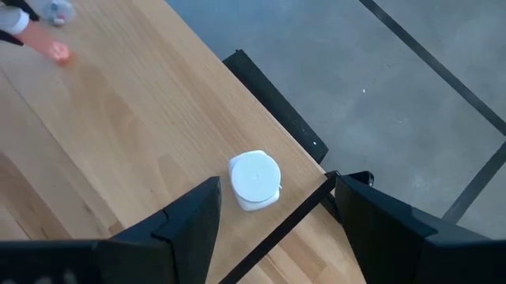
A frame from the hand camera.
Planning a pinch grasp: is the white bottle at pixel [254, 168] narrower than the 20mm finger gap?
No.
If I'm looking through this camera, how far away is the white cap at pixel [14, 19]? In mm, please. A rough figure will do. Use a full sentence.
The camera sees the white cap at pixel [14, 19] at a depth of 232mm.
